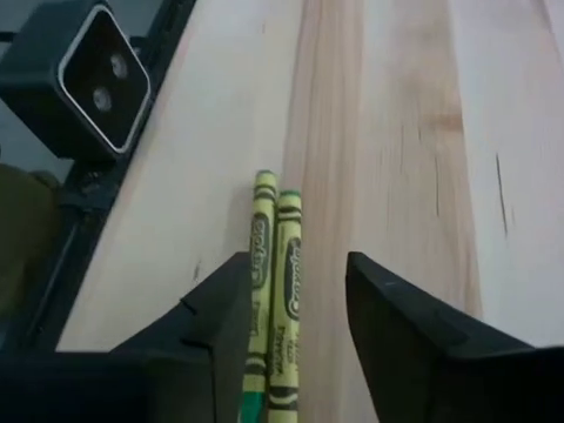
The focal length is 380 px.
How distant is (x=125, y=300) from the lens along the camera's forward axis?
134 mm

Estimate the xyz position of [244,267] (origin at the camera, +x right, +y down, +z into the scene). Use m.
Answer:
(-0.009, 0.014, 0.094)

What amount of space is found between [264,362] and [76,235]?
8.8 centimetres

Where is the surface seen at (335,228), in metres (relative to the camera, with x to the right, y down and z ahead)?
(0.020, 0.006, 0.143)

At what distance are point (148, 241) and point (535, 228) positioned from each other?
0.14 m

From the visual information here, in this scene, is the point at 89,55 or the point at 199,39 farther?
the point at 199,39

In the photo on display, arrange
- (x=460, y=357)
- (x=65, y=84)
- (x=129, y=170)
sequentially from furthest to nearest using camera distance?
(x=129, y=170) → (x=65, y=84) → (x=460, y=357)

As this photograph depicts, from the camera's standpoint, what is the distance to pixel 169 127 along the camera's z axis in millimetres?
172

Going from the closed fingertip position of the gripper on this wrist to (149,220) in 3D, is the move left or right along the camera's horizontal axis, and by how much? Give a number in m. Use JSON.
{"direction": "left", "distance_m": 0.059}

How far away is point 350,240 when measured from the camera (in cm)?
14.0

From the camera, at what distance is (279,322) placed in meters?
0.12

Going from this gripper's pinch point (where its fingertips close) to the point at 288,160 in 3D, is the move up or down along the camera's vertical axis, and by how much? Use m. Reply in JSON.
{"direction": "up", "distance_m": 0.039}

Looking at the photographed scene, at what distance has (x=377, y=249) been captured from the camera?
13.8 cm

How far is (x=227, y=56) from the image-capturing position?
0.19m

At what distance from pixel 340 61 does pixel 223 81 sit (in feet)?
0.19

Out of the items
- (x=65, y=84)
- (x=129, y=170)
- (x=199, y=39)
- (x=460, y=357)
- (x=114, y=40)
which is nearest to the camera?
(x=460, y=357)

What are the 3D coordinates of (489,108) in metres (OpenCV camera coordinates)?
(0.089, -0.044, 0.166)

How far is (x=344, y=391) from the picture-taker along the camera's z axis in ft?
0.38

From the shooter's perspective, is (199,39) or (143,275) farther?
(199,39)

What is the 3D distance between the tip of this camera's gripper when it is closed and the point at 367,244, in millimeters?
38

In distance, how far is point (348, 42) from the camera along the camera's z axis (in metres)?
0.19

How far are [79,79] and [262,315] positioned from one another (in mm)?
99

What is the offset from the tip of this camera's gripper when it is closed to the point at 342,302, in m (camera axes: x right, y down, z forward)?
(0.013, 0.012, 0.020)

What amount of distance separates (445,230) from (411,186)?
0.02 m

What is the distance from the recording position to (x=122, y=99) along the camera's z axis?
147 mm

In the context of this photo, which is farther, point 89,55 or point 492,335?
point 89,55

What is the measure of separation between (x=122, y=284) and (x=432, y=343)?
111 mm
